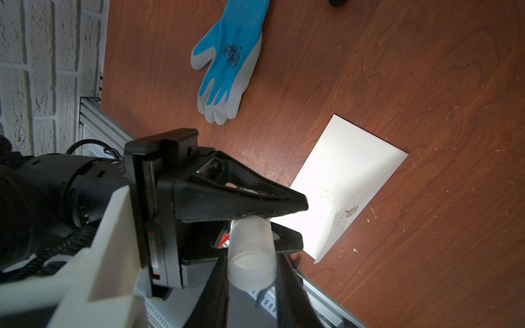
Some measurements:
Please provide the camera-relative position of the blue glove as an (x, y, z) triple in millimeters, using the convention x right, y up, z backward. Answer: [-35, 180, -308]
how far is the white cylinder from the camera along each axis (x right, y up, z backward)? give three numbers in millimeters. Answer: [0, -44, -83]
